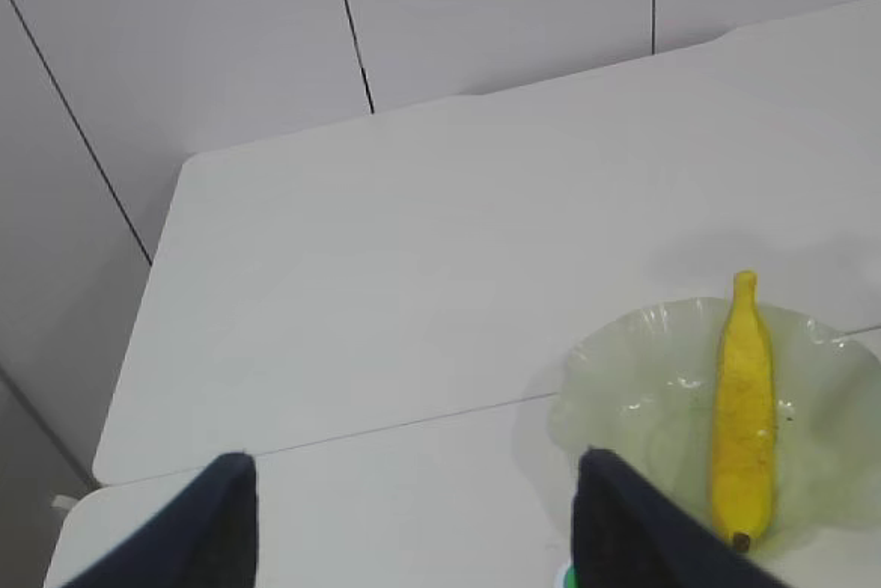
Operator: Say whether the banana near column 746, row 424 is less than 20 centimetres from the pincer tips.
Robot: no
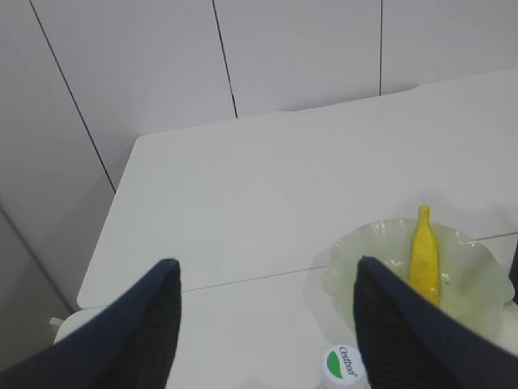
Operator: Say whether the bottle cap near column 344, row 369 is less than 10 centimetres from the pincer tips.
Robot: no
